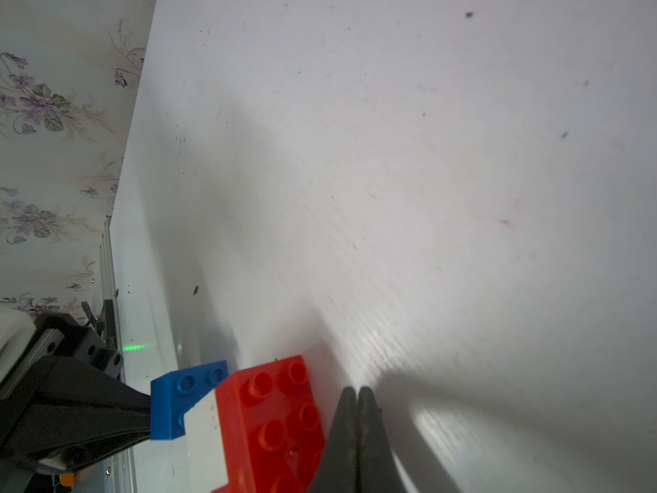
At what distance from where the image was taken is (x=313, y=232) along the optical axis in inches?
4.80

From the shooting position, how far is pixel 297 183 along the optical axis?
0.433ft

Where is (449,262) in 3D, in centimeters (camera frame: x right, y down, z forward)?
(3.6, 0.4, 7.8)

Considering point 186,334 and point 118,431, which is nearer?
point 118,431

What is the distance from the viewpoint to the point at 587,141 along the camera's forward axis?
2.25 inches

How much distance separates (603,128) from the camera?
56 millimetres

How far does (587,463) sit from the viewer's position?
5.5 cm

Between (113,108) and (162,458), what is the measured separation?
0.55 meters

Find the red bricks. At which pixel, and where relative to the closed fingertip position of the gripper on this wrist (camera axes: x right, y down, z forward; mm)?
(272, 422), offset (-27, 3, -3)

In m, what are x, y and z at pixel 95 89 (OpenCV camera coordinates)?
(-0.395, -0.250, 0.506)

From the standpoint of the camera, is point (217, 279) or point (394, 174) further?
point (217, 279)

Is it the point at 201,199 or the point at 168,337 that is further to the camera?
the point at 168,337

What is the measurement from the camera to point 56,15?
44.3cm

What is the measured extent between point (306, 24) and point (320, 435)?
0.557ft

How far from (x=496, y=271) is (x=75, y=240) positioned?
797mm

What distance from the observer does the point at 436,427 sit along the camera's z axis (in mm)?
80

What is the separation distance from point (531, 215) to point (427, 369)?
5.0cm

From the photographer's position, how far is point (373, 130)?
0.10m
